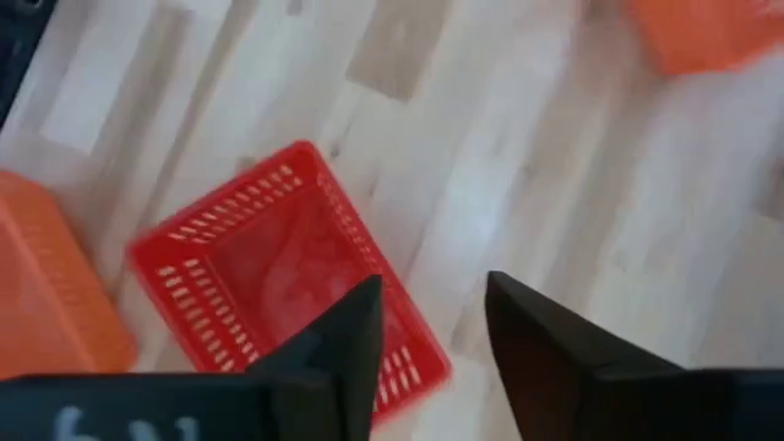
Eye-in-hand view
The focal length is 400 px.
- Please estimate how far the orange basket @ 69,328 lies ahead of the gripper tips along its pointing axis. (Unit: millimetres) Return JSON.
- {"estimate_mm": 90}
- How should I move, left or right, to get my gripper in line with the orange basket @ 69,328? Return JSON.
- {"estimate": "left"}
